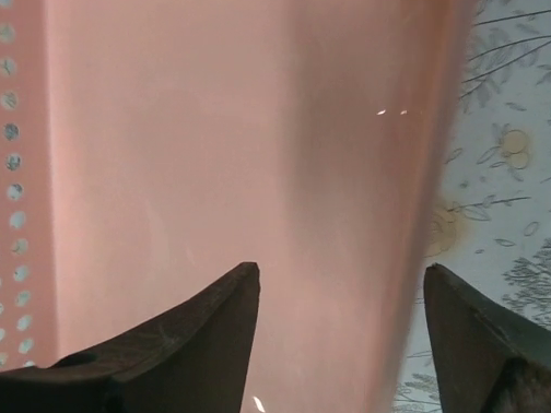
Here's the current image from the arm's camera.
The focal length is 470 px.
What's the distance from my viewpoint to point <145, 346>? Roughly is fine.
0.09 m, roughly.
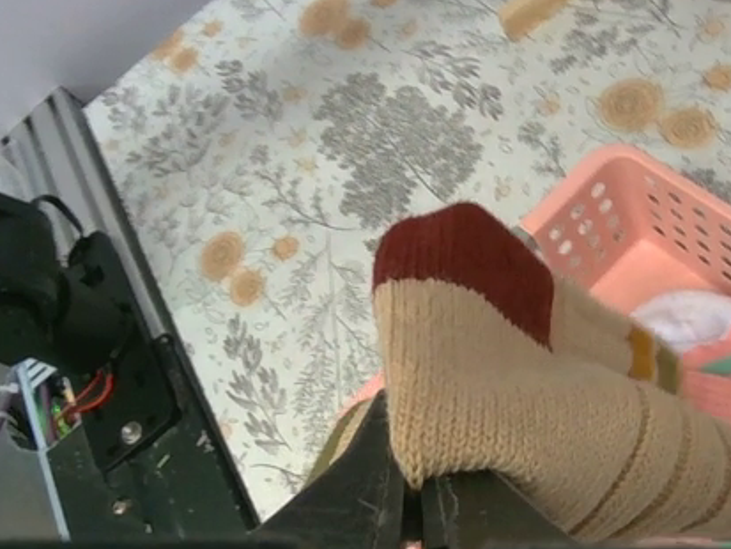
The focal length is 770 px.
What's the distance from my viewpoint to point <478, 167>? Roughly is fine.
0.50 m, roughly.
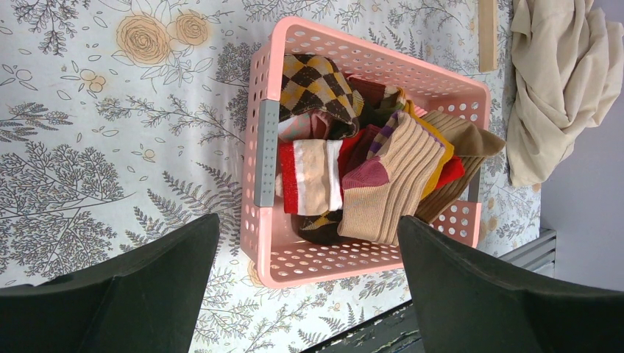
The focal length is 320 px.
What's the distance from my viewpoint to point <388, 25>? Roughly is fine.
0.40 m, roughly.
